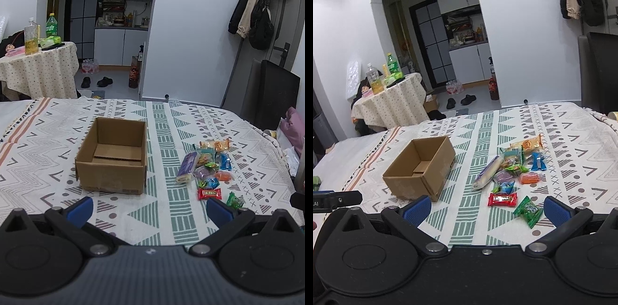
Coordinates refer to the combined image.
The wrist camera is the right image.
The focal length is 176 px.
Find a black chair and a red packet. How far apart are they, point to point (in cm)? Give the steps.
Black chair: pixel (610, 70), depth ~ 58.2 cm
Red packet: pixel (501, 199), depth ~ 41.0 cm
Gap in the image plane ~ 72.2 cm
Depth gap = 58.2 - 41.0 = 17.2 cm
Distance = sqrt(gap in the image plane**2 + depth gap**2) = sqrt(72.2**2 + 17.2**2) = 74.2 cm
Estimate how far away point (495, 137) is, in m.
0.675
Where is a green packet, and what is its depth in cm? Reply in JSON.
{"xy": [529, 210], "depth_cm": 35.1}
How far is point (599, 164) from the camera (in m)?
0.427
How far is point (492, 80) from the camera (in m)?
2.057
